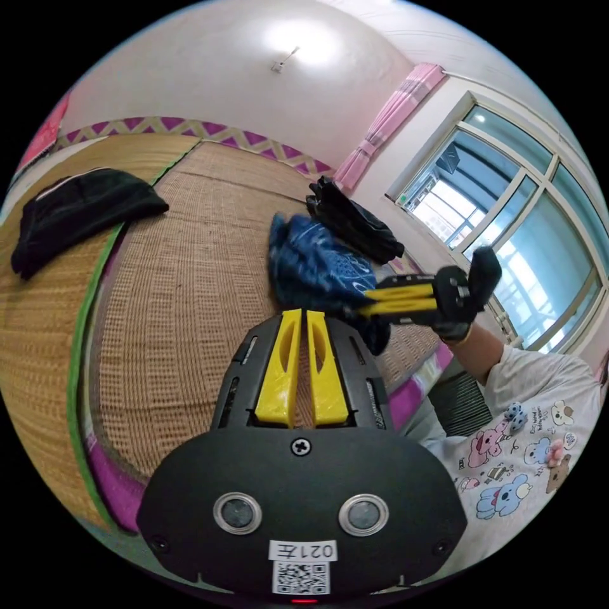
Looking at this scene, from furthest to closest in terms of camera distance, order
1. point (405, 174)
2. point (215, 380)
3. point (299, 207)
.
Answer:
point (405, 174) → point (299, 207) → point (215, 380)

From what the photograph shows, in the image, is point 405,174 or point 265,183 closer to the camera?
point 265,183

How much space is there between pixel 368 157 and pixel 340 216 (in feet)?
5.158

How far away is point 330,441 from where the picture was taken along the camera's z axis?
0.160ft

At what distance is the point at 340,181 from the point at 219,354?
207.2 centimetres

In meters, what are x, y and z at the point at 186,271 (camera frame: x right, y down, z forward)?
(-0.196, -0.063, 0.245)

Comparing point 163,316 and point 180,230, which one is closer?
point 163,316

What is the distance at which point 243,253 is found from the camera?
1.117 ft

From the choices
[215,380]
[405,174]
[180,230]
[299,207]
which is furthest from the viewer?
[405,174]

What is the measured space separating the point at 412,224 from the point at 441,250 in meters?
0.346

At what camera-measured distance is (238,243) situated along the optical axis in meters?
0.349

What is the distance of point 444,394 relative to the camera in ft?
3.294

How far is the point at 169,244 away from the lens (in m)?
0.253

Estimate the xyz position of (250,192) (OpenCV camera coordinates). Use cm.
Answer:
(-21.0, -43.0, 55.0)

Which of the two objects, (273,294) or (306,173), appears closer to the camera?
(273,294)

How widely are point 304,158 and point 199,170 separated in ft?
5.010

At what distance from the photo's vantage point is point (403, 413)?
0.946 ft

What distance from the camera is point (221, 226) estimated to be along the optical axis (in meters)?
0.354

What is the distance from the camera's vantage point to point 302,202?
0.745 m

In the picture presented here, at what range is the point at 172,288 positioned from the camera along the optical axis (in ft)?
0.708

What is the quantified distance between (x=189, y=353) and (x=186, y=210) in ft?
1.143

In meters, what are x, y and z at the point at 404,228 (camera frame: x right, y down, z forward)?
(0.836, -0.705, 1.318)

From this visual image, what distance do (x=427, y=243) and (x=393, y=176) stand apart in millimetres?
753
